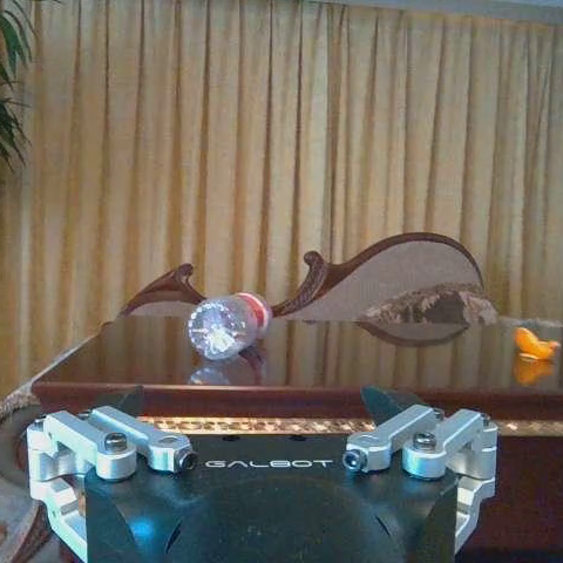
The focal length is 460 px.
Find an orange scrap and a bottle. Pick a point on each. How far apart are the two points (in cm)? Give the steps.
Orange scrap: pixel (534, 343), depth ≈ 55.1 cm
Bottle: pixel (226, 325), depth ≈ 47.2 cm
Offset in the image plane ≈ 37.0 cm
Depth offset = 55.1 - 47.2 = 7.9 cm
Straight-line distance = √(offset in the image plane² + depth offset²) = √(37.0² + 7.9²) = 37.8 cm
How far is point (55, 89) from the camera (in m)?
2.384
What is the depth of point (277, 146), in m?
2.495
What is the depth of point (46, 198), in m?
2.413
